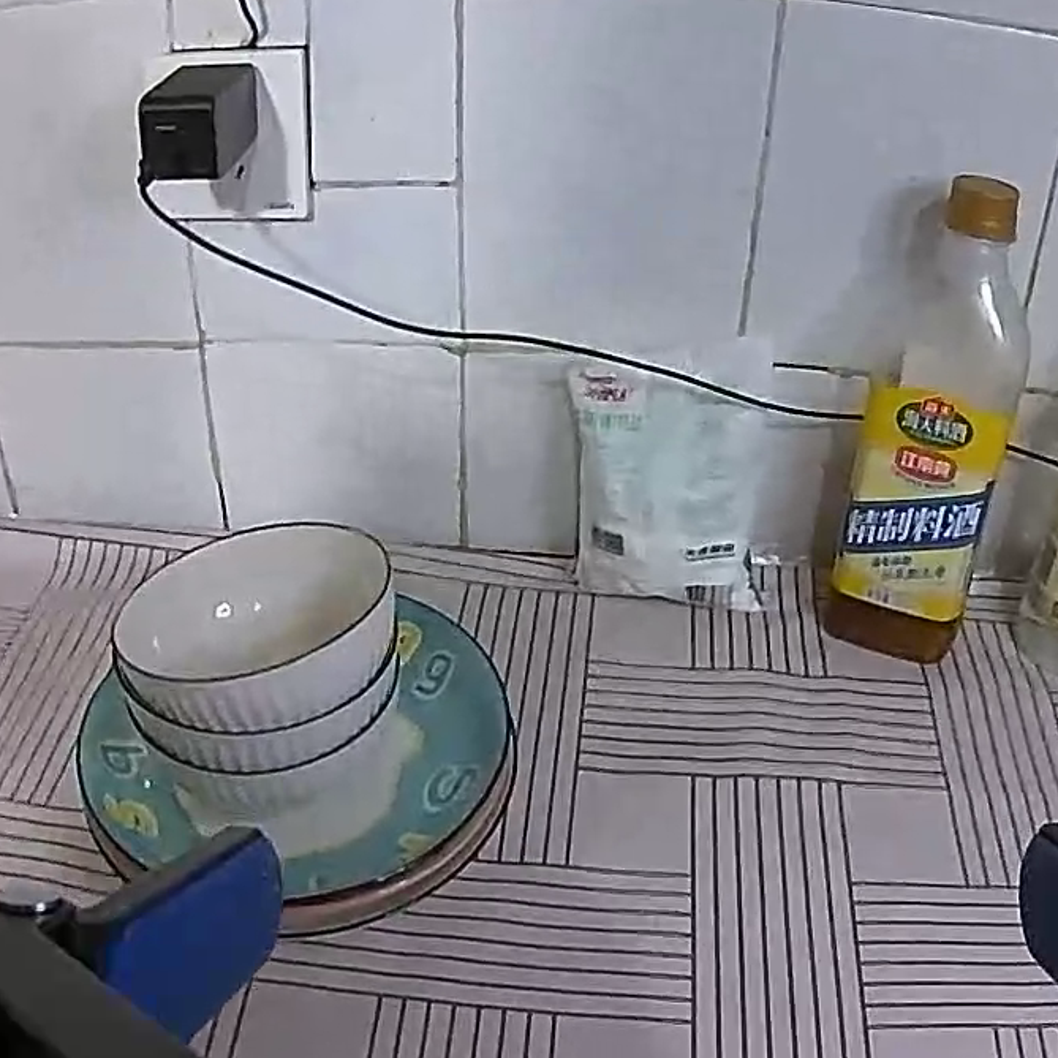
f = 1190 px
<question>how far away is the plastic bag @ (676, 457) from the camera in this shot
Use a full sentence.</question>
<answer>The plastic bag @ (676, 457) lies at roughly 0.604 meters from the camera.</answer>
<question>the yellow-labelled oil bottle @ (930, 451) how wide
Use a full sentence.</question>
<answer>The physical width of the yellow-labelled oil bottle @ (930, 451) comes out to 0.070 meters.</answer>
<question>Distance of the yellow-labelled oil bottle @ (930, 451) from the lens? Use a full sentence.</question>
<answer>The estimated depth of the yellow-labelled oil bottle @ (930, 451) from the camera is 0.562 meters.</answer>
